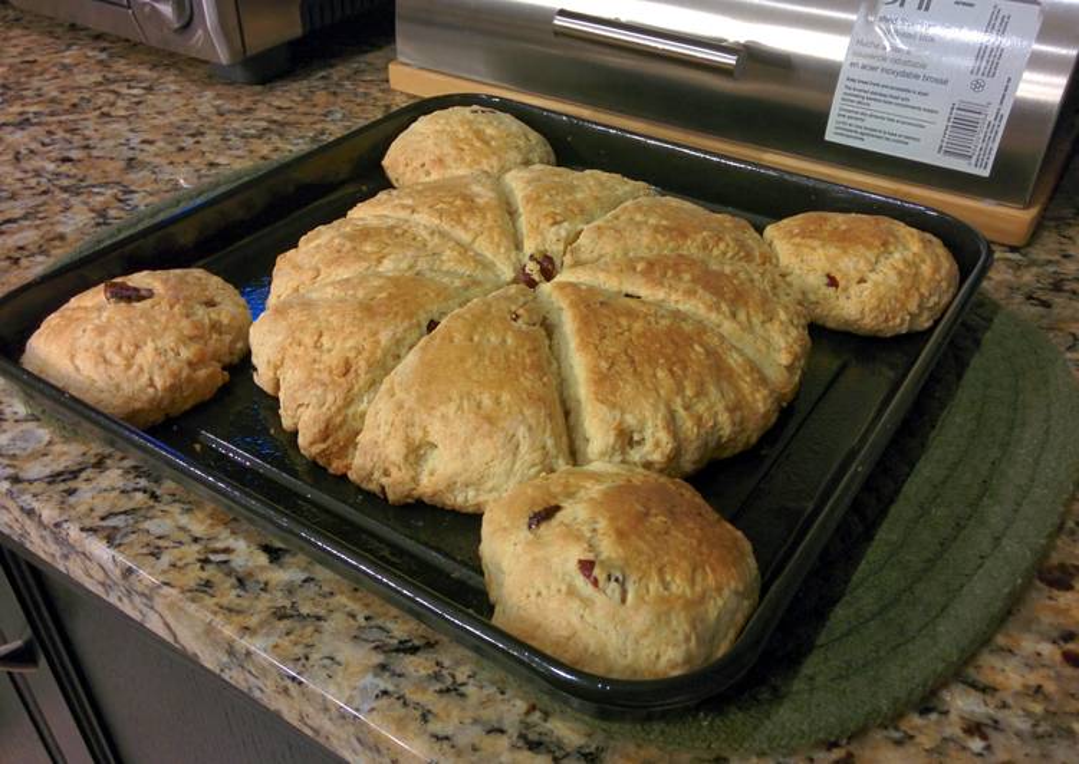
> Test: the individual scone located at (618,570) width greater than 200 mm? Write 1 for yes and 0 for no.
0
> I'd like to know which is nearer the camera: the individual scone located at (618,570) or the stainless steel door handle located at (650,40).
the individual scone
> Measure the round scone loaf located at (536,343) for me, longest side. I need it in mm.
roughly 211 mm
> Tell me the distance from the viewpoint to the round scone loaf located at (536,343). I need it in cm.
roughly 54 cm
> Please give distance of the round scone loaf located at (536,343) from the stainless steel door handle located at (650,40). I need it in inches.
roughly 9 in
